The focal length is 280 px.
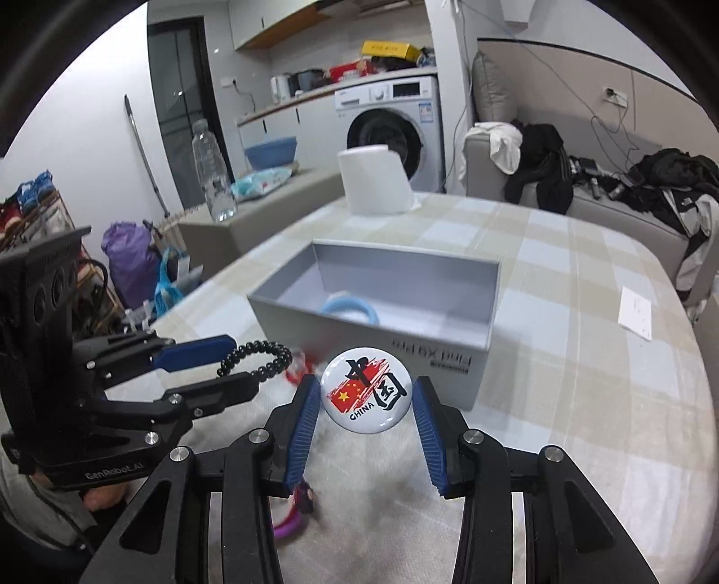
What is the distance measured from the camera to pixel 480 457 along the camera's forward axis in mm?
62

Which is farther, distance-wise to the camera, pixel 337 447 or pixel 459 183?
pixel 459 183

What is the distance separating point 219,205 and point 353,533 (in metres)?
0.571

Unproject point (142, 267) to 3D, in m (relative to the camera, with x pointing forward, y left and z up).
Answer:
(0.913, 0.996, 0.196)

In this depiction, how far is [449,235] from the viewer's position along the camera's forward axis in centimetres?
38.3

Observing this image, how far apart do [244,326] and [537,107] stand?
1741 mm

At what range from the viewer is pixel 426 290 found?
244 mm

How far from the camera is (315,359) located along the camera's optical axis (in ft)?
0.719

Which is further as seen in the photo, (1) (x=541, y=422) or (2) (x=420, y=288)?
(2) (x=420, y=288)

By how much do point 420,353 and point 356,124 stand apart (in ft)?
4.957

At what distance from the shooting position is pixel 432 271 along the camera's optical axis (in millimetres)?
230

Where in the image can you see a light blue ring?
(352,304)

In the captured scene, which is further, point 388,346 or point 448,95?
point 448,95

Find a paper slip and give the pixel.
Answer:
(636, 311)

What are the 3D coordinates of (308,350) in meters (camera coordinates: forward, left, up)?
(0.214, 0.046, -0.031)

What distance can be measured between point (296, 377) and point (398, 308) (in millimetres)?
117

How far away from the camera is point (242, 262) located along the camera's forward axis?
40.8cm

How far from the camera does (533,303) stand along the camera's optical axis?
9.77 inches

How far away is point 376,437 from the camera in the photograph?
0.562 ft

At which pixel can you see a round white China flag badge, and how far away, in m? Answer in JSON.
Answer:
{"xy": [366, 389], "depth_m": 0.117}

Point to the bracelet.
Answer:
(258,359)
